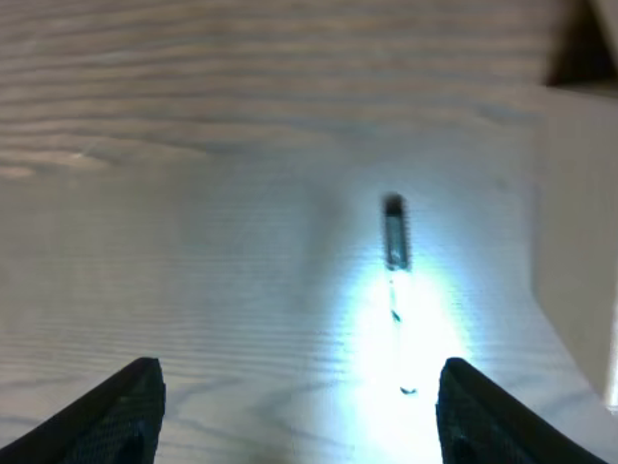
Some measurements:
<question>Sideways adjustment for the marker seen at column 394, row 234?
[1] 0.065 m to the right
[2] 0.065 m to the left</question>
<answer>1</answer>
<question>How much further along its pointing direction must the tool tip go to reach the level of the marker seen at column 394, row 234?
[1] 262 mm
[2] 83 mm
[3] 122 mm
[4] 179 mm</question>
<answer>4</answer>
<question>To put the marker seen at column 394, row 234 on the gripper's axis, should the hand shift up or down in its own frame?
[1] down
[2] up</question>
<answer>1</answer>
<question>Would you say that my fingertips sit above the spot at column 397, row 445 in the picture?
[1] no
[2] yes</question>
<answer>2</answer>
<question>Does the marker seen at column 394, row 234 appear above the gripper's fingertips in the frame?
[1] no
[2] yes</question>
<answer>2</answer>
